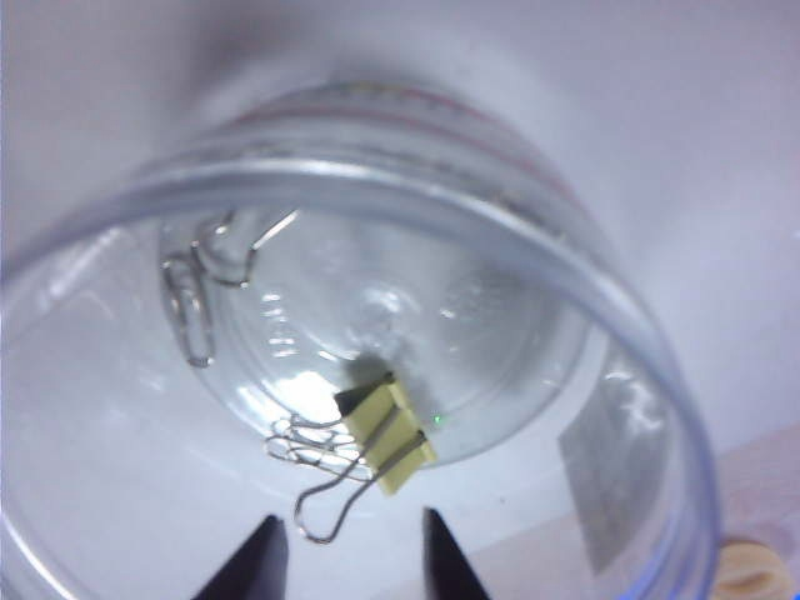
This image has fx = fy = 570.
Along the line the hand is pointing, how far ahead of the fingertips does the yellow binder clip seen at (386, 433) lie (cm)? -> 4.1 cm
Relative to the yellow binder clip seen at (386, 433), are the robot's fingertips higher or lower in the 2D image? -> Lower
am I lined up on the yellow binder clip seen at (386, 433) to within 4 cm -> Yes
